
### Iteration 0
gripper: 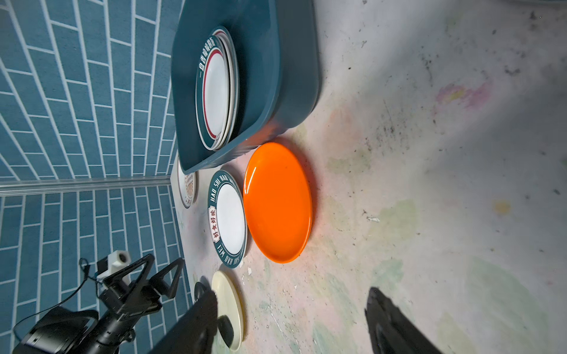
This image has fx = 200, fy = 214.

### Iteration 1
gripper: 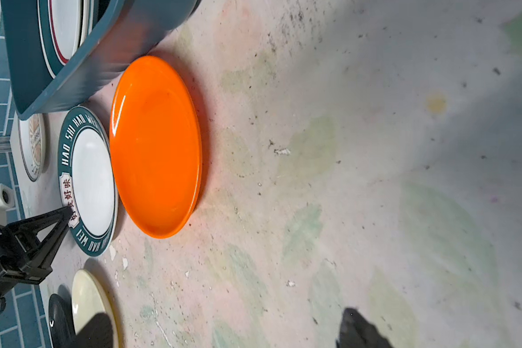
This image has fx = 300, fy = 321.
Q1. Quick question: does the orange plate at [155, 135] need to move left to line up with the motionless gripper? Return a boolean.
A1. false

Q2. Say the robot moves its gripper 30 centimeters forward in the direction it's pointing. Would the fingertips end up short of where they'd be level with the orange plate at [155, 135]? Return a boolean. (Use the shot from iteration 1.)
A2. false

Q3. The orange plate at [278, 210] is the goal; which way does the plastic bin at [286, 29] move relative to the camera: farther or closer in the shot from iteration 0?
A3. farther

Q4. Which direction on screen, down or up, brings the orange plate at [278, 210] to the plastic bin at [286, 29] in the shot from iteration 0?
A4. up

